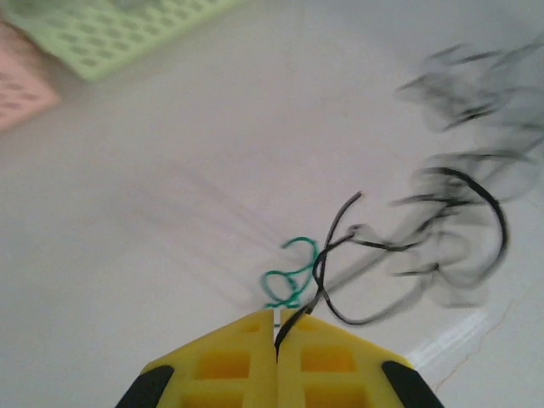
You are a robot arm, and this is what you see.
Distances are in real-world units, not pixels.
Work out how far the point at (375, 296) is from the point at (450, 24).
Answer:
269 mm.
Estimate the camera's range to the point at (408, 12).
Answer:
321 mm.
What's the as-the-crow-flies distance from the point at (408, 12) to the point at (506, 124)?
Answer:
141 mm.
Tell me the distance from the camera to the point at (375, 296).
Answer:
261 mm.
